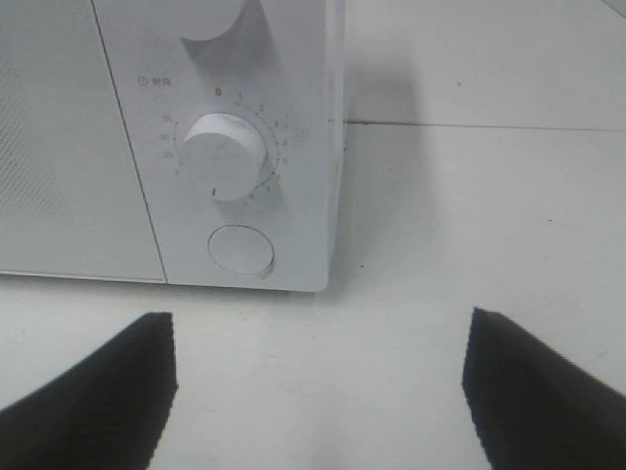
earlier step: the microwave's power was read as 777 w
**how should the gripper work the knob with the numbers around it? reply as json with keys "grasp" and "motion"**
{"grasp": "close the fingers gently on opposite sides of the knob", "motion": "rotate slowly about the knob's axis without pulling on it"}

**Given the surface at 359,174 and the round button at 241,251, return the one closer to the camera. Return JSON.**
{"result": "round button at 241,251"}

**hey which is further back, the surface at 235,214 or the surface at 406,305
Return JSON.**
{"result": "surface at 406,305"}

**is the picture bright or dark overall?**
fairly bright

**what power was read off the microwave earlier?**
it was read as 777 w.

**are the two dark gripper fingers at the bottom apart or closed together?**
they're apart, with a wide gap between them.

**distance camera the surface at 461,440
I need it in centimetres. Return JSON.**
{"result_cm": 24.7}

